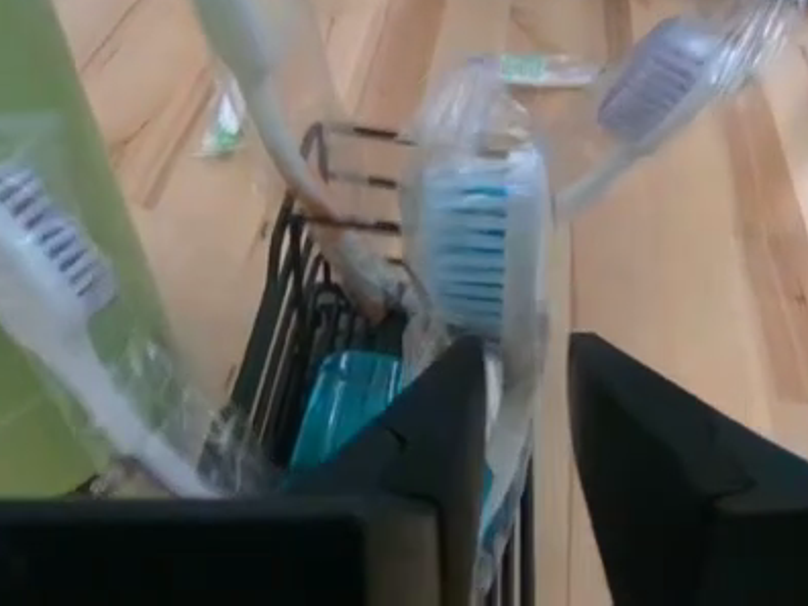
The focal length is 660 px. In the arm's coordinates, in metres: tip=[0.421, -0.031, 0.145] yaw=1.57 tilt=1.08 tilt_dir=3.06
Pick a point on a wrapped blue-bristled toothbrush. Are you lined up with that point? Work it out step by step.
Wrapped blue-bristled toothbrush: at (478, 249)
Spot straight below the gripper: (439, 599)
Gap right in the image ~ -0.010 m (as if seen from straight overhead; perspective puts the point's pixel right of the landing spot)
Gap up in the image ~ 0.017 m
Image right, in the arm's axes = (cos(yaw), sin(yaw)) = (cos(1.57), sin(1.57)) = (0.001, 1.000)
Image up, in the arm's axes = (-sin(yaw), cos(yaw)) = (-1.000, 0.001)
Move = gap right * image right + gap up * image up = -0.010 * (0.001, 1.000) + 0.017 * (-1.000, 0.001) = (-0.017, -0.010) m
New position = tip + move = (0.421, -0.031) + (-0.017, -0.010) = (0.404, -0.041) m
Length of the move = sqrt((-0.017)**2 + (-0.010)**2) = 0.01972 m
Lined up (within 0.02 m)? 0.01972 < 0.02, so yes
